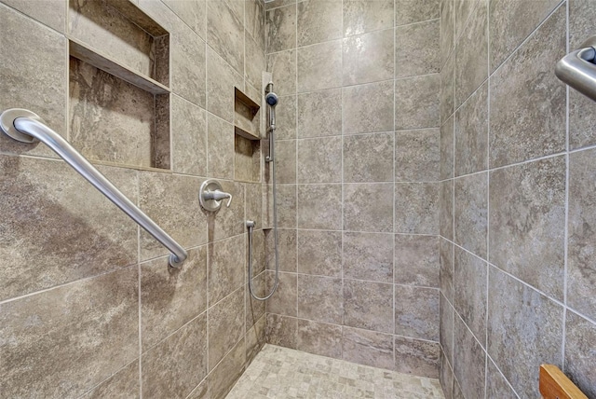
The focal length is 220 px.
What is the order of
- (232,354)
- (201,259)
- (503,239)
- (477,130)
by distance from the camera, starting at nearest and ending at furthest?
(503,239) < (477,130) < (201,259) < (232,354)

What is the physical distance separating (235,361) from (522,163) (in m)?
1.46

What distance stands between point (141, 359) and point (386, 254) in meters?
1.20

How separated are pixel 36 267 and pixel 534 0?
1282 millimetres

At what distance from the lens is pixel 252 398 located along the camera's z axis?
1.12 metres

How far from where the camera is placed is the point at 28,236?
0.47 meters

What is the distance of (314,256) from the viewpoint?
4.70 ft

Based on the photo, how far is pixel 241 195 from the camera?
125 centimetres

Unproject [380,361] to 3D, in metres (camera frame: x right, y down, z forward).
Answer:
(0.49, 0.96, 1.32)

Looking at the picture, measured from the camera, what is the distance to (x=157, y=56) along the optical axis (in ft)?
2.70

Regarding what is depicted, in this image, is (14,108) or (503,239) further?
(503,239)

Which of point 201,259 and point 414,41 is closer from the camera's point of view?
point 201,259

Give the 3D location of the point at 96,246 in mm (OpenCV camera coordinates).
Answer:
(-542, 126, 598)

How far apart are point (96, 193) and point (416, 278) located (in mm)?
1465

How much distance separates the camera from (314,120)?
4.65 ft

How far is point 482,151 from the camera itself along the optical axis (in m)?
0.76

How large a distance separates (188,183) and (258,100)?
81cm

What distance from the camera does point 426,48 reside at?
1236 millimetres

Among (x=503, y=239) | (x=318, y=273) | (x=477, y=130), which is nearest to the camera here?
(x=503, y=239)

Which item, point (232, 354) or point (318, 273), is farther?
point (318, 273)

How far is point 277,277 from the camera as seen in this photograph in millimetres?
1492

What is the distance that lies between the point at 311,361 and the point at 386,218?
0.99 meters

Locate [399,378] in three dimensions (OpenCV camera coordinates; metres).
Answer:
(0.58, 1.01, 1.26)
